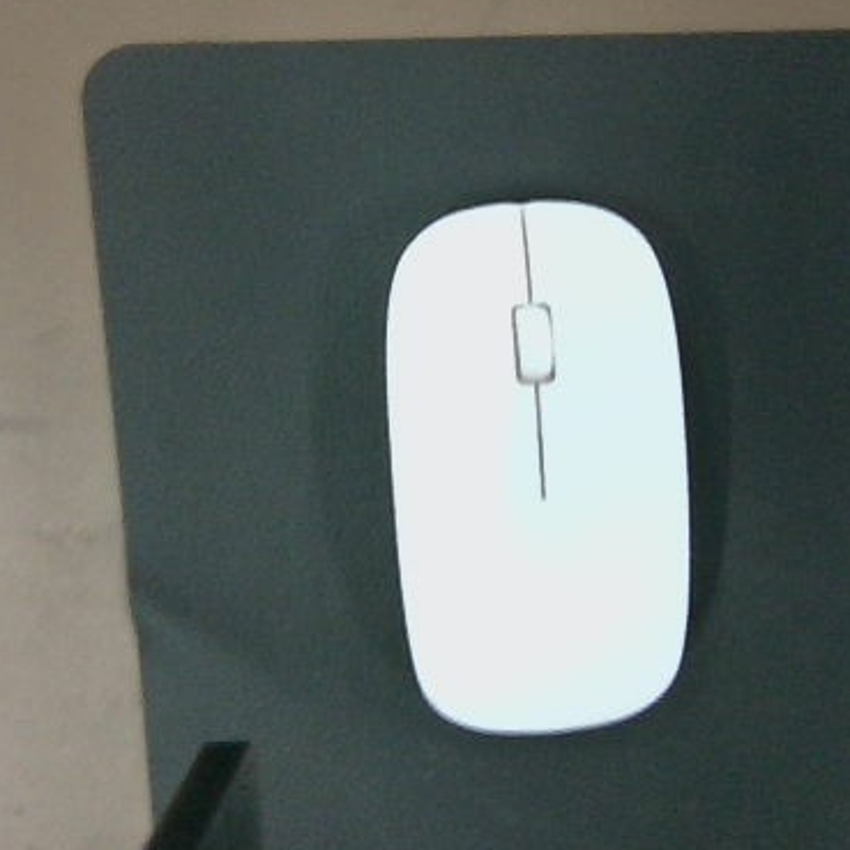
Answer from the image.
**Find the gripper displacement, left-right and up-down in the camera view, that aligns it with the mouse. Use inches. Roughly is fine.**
left 0 and up 2

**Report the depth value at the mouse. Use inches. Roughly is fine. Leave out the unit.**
8

